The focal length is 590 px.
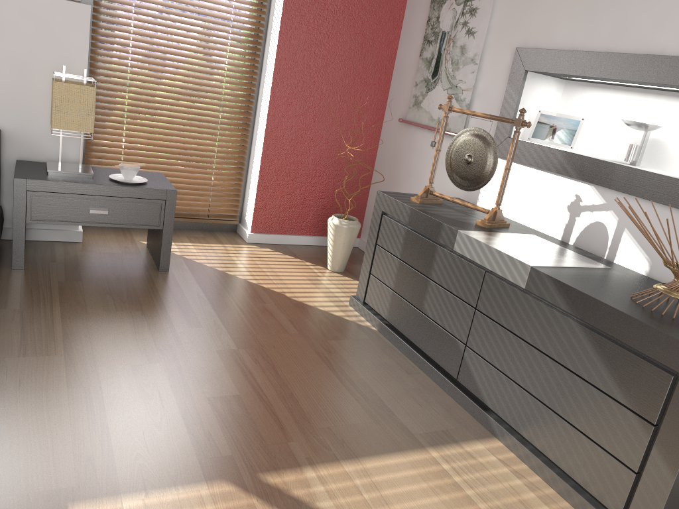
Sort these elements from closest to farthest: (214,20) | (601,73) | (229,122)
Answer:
(601,73) < (214,20) < (229,122)

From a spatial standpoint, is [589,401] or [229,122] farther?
[229,122]

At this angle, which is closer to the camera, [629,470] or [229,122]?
[629,470]

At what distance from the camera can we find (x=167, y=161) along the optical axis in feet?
11.6

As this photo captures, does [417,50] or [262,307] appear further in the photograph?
[417,50]

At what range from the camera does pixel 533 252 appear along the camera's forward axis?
7.02 feet

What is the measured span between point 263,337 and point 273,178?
56.9 inches

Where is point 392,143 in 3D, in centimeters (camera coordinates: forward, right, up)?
(375, 34, 71)

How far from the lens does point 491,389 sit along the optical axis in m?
2.10

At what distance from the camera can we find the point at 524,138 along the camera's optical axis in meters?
2.86

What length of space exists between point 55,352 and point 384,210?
150 cm

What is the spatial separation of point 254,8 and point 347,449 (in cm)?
272

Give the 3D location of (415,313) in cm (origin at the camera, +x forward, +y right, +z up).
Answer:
(252, 33, -25)

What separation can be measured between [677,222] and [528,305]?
25.7 inches

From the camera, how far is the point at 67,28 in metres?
2.83

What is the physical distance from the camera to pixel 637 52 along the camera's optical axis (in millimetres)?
2245

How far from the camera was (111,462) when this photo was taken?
1578 mm

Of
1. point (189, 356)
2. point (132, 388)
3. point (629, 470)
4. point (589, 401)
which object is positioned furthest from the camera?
point (189, 356)

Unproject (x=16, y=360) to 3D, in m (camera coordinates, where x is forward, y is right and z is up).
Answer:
(1.96, -1.08, -0.35)

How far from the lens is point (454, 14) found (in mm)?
3206

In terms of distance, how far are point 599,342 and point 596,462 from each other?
35 centimetres

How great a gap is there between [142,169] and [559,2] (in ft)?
7.87

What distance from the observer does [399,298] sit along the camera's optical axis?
8.64ft
